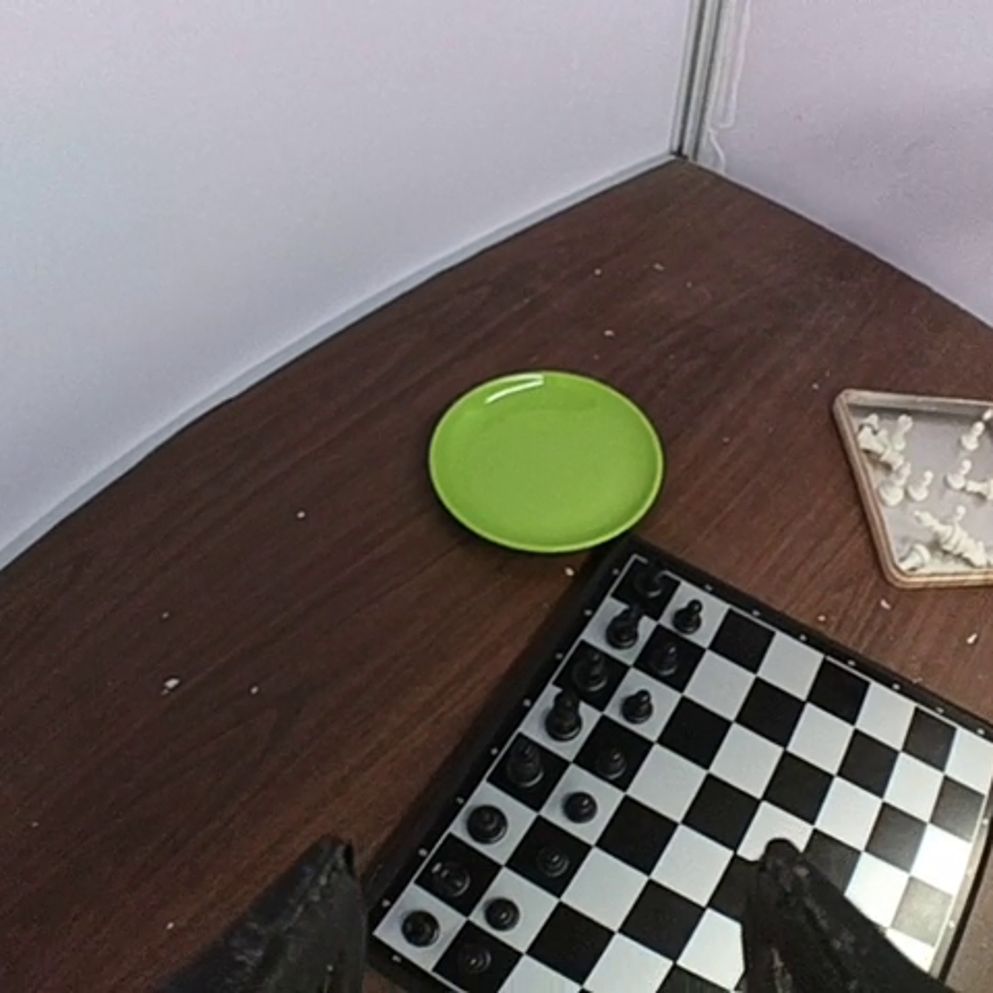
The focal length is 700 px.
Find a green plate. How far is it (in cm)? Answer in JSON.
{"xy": [549, 464], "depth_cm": 46.1}
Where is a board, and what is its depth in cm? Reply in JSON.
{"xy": [772, 735], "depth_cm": 34.7}
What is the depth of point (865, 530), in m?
0.45
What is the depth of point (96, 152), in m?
0.33
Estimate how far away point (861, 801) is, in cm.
32.4
